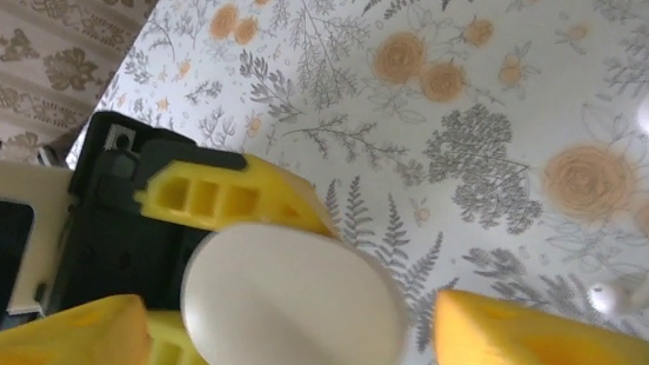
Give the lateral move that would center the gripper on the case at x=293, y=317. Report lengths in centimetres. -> Should be 0.1 centimeters to the right.
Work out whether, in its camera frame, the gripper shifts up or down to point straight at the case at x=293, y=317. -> In the picture, down.
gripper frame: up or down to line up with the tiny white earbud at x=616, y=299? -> Move down.
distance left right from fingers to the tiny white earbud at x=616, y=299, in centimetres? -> It comes to 15.7 centimeters to the right.
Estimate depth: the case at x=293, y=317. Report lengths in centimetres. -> That's 11.1 centimeters.
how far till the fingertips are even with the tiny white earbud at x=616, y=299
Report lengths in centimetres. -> Approx. 9.2 centimeters.
